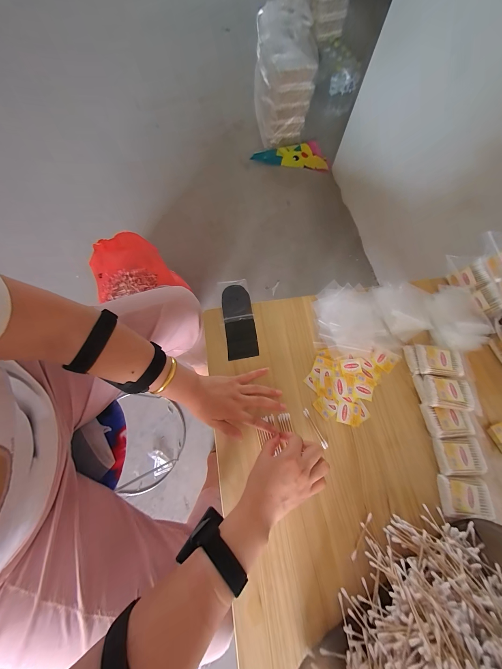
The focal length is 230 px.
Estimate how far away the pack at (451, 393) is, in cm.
41.4
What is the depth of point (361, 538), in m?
0.357
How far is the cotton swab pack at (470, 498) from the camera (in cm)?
37.4
